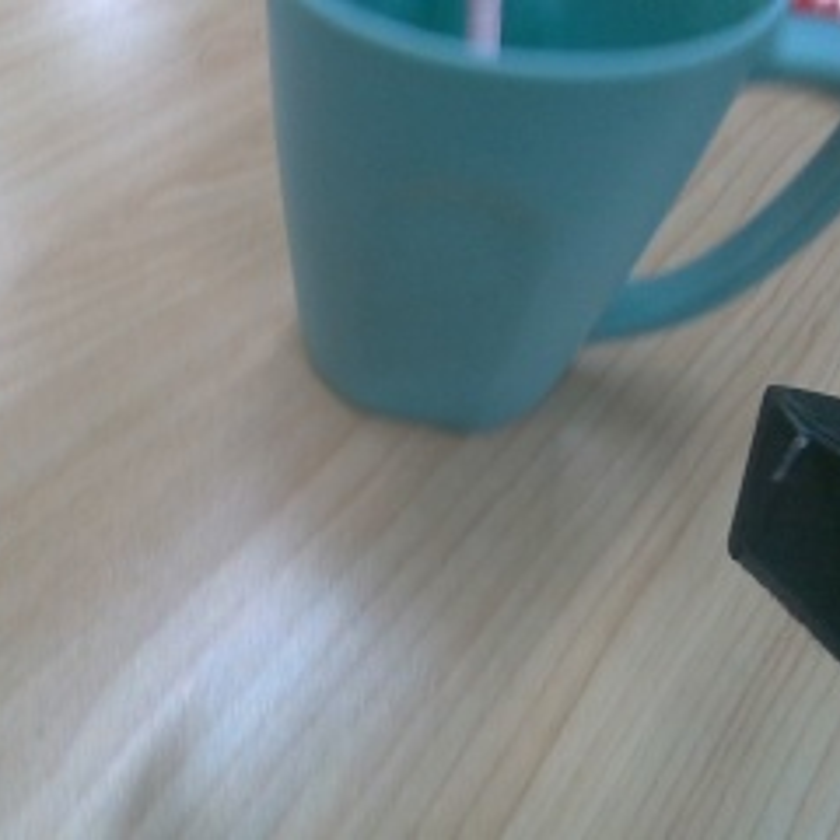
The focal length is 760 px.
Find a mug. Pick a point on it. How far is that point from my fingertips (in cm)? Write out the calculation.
Where the fingertips would meet: pixel (379, 433), depth ≈ 11.2 cm
Mug: pixel (498, 194), depth ≈ 12.6 cm
Forward = object depth − fingertip depth = 12.6 − 11.2 = 1.4 cm
Right of the fingertips ≈ 2.1 cm
Down from the fingertips ≈ -4.0 cm
Distance = √(forward² + right² + down²) = √(1.4² + 2.1² + (-4.0)²) = 4.7 cm
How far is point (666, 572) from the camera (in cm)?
16.8
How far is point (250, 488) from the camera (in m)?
0.178
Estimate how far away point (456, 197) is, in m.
0.129
